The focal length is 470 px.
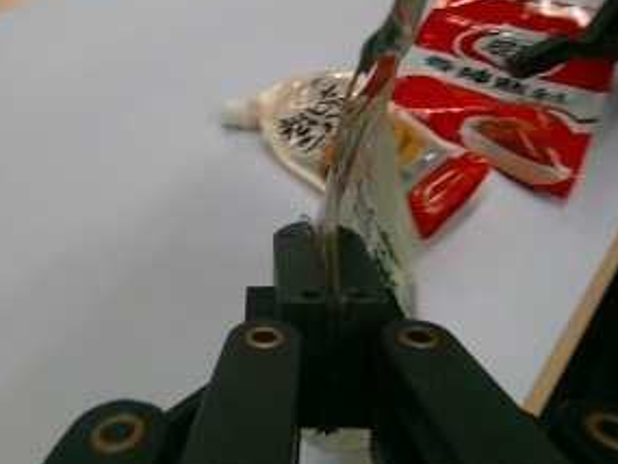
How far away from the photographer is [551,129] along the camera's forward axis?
33.1 cm

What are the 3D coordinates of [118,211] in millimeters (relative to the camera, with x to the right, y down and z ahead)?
(-117, -13, 277)

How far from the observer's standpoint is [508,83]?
38.3 centimetres

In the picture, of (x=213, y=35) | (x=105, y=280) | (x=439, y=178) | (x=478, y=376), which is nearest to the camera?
(x=478, y=376)

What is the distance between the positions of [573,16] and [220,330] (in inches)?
16.14

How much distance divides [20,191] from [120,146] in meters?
0.069

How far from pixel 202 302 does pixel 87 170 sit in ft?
0.413

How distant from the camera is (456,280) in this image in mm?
275

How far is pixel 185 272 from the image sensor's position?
0.847 ft

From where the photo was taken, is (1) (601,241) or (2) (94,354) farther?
(1) (601,241)

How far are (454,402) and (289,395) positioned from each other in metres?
0.021

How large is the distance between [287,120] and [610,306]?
25.4cm

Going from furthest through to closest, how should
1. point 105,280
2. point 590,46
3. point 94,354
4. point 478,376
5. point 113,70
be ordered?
point 113,70, point 590,46, point 105,280, point 94,354, point 478,376

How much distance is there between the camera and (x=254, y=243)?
275 mm

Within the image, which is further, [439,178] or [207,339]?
[439,178]

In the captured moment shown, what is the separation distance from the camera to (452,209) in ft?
0.925

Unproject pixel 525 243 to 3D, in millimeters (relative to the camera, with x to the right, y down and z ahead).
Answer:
(130, 7, 297)

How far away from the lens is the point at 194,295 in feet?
0.819

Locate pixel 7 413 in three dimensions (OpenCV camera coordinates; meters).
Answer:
(-0.138, 0.083, 0.202)

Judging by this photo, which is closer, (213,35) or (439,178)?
(439,178)

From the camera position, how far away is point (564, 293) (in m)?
0.278

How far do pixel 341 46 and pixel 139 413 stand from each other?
1.300 ft

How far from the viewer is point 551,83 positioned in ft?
1.263
